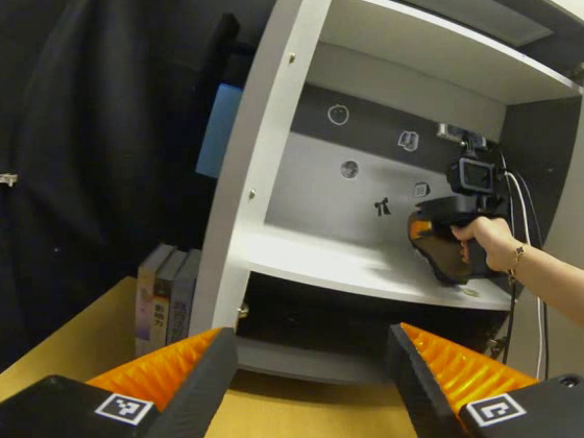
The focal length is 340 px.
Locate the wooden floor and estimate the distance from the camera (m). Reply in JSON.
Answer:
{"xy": [316, 421], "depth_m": 0.486}

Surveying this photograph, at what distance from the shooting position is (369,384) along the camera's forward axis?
1.585 feet

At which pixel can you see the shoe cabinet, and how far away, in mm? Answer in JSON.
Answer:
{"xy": [420, 55], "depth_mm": 524}

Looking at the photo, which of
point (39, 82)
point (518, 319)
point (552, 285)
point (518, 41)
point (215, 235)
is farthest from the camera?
point (39, 82)

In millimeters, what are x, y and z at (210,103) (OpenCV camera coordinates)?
(-214, -327, 784)

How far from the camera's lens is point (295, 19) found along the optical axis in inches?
6.00

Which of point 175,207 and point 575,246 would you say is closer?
point 575,246

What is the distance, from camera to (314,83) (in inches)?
25.73

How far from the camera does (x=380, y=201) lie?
2.343 feet

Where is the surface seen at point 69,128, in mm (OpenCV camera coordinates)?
(-618, -253, 737)

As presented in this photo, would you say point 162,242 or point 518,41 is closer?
point 518,41

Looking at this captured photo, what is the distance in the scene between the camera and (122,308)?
27.42 inches

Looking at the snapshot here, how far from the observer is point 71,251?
830mm

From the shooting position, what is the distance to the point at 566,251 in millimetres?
374

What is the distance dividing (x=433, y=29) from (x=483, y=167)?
25.7 centimetres

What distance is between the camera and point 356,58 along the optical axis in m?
0.633

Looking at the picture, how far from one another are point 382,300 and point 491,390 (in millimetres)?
681

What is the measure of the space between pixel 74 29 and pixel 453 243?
1083 mm

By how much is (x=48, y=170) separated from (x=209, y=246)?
2.770 feet
